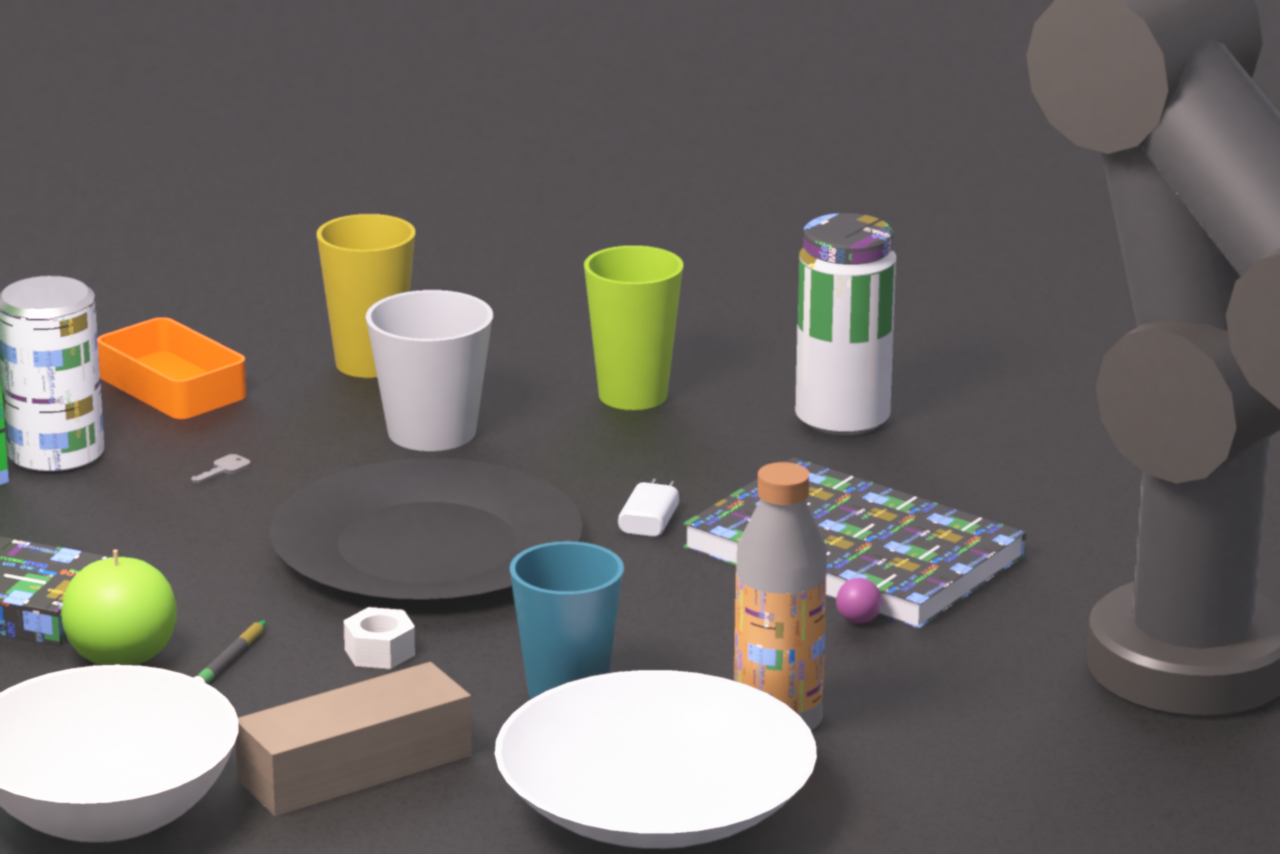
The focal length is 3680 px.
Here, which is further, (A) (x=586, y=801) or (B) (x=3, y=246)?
(B) (x=3, y=246)

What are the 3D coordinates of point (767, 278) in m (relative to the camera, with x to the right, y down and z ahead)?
(0.098, -0.114, 2.830)

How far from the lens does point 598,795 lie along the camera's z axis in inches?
83.68

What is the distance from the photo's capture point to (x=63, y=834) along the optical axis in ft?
6.749

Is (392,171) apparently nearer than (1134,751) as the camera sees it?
No

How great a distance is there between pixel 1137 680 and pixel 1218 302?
9.51 inches

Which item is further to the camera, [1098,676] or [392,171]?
[392,171]

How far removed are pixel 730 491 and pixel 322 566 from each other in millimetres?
298

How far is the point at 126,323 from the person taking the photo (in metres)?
2.747

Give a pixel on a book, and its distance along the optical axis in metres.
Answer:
[879, 542], 2.387 metres

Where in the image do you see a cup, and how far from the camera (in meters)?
(362, 279), 2.619 meters

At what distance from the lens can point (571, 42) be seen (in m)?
3.323

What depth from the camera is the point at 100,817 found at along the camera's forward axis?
203.5 cm

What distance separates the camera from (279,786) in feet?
6.906

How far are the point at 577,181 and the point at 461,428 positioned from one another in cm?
51.0

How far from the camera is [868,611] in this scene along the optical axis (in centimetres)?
231.0

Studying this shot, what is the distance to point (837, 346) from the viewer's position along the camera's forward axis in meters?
2.541

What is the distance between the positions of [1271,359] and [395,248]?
0.794 m

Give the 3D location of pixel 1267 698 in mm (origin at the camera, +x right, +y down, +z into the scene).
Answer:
(379, 164, 2226)
